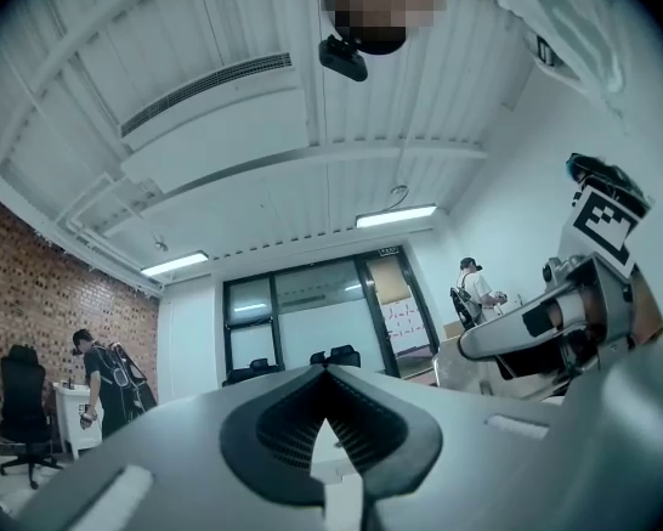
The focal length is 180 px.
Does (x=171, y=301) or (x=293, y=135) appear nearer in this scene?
(x=293, y=135)

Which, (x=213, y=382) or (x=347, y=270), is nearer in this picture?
(x=213, y=382)

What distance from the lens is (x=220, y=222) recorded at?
2.385 m

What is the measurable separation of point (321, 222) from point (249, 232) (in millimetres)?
1123

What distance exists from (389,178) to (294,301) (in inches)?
94.39

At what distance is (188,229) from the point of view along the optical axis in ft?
7.701

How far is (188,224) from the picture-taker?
2.261 metres

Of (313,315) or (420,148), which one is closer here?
(420,148)

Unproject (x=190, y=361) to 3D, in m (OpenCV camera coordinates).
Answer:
(-2.302, 1.549, 2.289)

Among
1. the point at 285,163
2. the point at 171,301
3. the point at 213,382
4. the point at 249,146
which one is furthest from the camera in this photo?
the point at 171,301

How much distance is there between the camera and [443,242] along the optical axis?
3.083 metres

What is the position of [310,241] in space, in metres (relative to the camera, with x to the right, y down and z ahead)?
(-0.363, -0.420, 3.116)

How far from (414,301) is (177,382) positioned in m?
4.273

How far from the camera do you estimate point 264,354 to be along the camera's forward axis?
264.0 cm

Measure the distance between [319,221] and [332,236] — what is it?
480mm

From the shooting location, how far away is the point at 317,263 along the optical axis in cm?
341.9

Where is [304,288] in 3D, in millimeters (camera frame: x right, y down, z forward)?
(-484, 409, 3200)

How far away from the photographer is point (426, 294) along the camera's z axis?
114.36 inches

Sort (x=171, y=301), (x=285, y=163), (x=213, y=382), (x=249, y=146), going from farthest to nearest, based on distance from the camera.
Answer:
1. (x=171, y=301)
2. (x=213, y=382)
3. (x=285, y=163)
4. (x=249, y=146)

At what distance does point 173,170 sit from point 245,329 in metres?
2.538

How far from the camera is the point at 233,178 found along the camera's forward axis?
1654 mm

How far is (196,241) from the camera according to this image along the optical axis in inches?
102.94

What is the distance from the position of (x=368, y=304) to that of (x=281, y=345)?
1605mm
